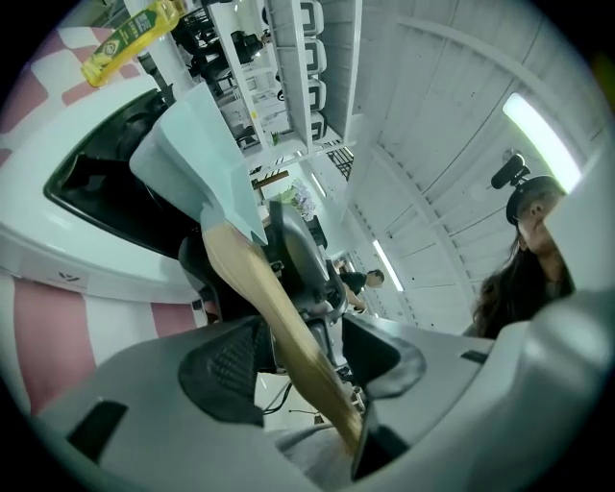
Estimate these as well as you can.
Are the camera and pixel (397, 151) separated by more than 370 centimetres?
No.
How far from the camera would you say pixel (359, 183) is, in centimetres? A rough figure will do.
317 centimetres or so.
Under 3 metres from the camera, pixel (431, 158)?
Yes.
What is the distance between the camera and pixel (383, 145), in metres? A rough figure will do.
Around 1.99 metres.
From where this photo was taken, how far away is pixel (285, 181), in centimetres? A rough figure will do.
443 centimetres, roughly.
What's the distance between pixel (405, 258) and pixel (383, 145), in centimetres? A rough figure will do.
226 centimetres or so.
